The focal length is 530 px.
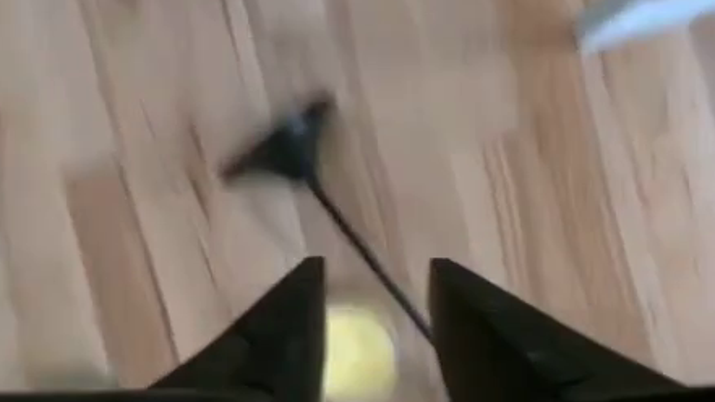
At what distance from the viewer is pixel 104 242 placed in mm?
302

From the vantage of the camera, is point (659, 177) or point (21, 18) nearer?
point (659, 177)

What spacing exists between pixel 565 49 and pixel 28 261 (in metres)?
0.33

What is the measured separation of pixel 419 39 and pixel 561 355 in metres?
0.24

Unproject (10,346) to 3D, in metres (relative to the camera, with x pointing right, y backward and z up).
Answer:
(-0.211, -0.310, -0.088)

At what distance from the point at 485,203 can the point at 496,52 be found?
81 mm

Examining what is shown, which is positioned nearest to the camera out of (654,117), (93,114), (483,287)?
(483,287)

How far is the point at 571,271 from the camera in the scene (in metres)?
0.28

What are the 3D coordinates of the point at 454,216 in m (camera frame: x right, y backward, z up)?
(0.052, -0.287, -0.008)

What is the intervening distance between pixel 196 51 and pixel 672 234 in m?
0.28

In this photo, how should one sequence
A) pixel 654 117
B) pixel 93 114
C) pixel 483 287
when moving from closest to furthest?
pixel 483 287 < pixel 654 117 < pixel 93 114

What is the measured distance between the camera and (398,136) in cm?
28.7

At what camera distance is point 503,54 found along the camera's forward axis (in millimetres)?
283

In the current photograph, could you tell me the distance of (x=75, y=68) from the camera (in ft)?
0.98

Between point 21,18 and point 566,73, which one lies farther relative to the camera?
point 21,18

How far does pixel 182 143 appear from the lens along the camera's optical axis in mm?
296

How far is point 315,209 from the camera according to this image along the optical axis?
29.2 centimetres

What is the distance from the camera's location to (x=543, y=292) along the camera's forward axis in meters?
0.28

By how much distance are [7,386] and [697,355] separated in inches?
15.55

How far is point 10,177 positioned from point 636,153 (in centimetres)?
35.8

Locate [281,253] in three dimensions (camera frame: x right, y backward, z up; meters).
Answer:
(-0.043, -0.294, -0.029)

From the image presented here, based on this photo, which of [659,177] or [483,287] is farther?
[659,177]

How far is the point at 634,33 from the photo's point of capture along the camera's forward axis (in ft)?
0.91
